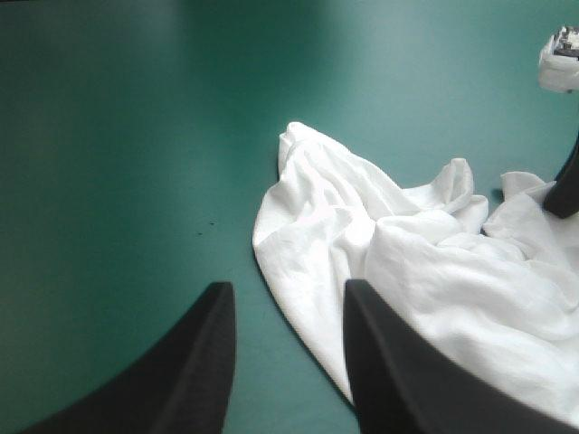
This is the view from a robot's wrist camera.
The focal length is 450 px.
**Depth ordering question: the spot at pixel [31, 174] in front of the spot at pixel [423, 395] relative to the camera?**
No

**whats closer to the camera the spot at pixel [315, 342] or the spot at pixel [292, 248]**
The spot at pixel [315, 342]

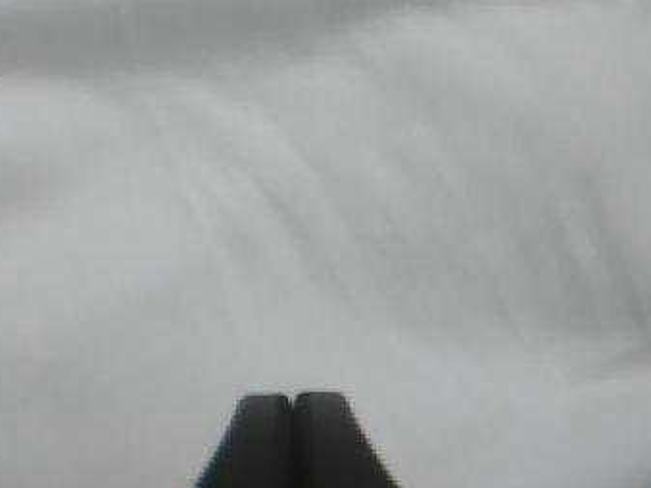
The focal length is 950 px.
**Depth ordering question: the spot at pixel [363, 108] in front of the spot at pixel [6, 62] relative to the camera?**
No

